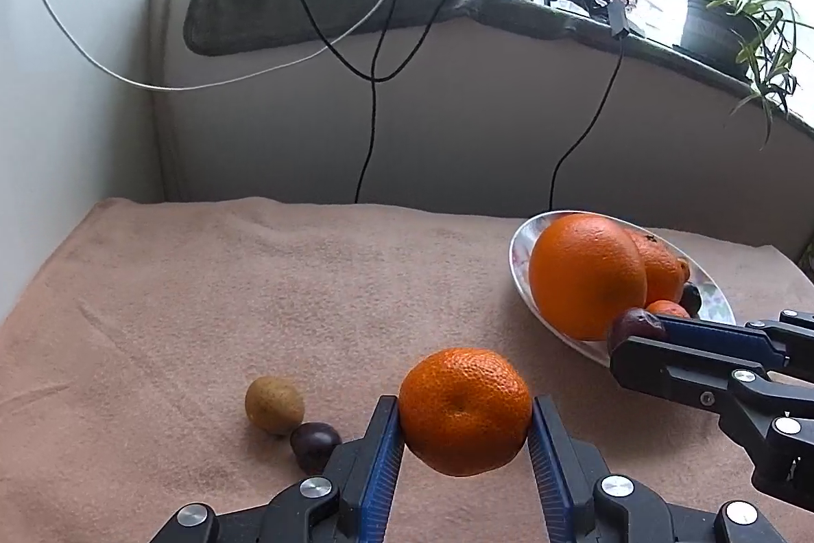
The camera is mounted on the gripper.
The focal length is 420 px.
Question: Farther one, the brown fruit seen at (275, 406) or the potted plant seen at (741, 14)?
Answer: The potted plant.

Question: Farther one, the mandarin seen at (466, 419) or the dark cherry seen at (313, 444)?
Answer: The dark cherry.

Question: What is the depth value of the pink towel seen at (234, 309)? Answer in mm.
Answer: Around 233 millimetres.

